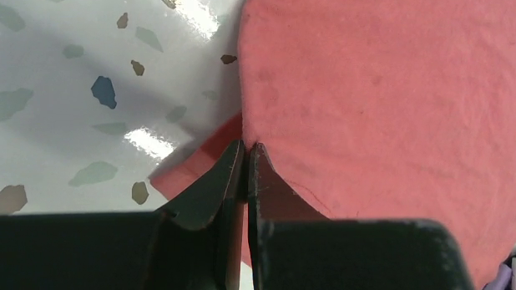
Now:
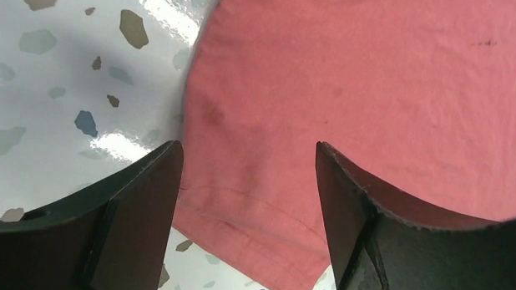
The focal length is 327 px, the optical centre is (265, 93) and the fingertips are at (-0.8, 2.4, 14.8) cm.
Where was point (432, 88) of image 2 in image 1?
[468, 85]
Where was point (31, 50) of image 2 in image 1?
out of view
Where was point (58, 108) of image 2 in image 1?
[73, 70]
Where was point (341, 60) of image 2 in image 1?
[386, 45]
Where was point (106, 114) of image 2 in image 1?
[128, 83]
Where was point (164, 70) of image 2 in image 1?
[198, 37]
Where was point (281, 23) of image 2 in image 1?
out of view
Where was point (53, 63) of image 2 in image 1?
[72, 14]
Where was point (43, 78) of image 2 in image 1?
[57, 33]
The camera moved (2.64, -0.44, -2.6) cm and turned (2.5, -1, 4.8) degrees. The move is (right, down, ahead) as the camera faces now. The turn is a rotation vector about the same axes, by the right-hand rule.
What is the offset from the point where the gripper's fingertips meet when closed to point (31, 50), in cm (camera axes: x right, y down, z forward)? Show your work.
In image 1: out of view, so can't triangulate
Estimated depth: about 15.1 cm
Right of the camera: about -11.0 cm
Down from the camera: about -2.0 cm
From the fingertips = (right, down, depth) - fingertips = (-11.0, -2.0, 15.1) - (-0.8, 2.4, 14.8) = (-10.2, -4.4, 0.3) cm
Between the fingers? no
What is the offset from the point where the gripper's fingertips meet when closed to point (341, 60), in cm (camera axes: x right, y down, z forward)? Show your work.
In image 1: (386, 45)
Lens distortion: small
Without the rotation = (386, 45) rotated by (-2.5, 1, -4.8) degrees = (388, 49)
Parallax in x = 388 - 341 = 47 px
Pixels from centre = 388 - 265 = 123 px
Depth = (focal length * move right - pixels from centre * move ahead) / parallax = (327 * 2.64 - 123 * (-2.6)) / 47 = (863.28 - (-319.8)) / 47 = 1183.08 / 47 = 25.2 cm
Right of the camera = (x - centre x) * depth / focal length = (341 - 265) * 25.2 / 327 = 5.9 cm
Down from the camera = (y - centre y) * depth / focal length = (60 - 93) * 25.2 / 327 = -2.5 cm
From the fingertips = (right, down, depth) - fingertips = (5.9, -2.5, 25.2) - (-0.8, 2.4, 14.8) = (6.7, -4.9, 10.4) cm
Between the fingers? no
